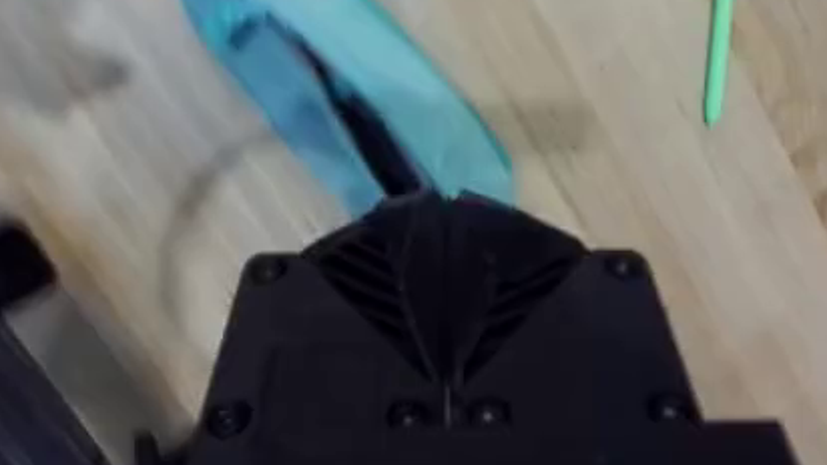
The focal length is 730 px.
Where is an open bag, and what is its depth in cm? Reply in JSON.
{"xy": [336, 65], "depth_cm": 33.8}
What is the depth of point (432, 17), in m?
0.425
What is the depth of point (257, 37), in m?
0.352
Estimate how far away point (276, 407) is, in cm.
12.9
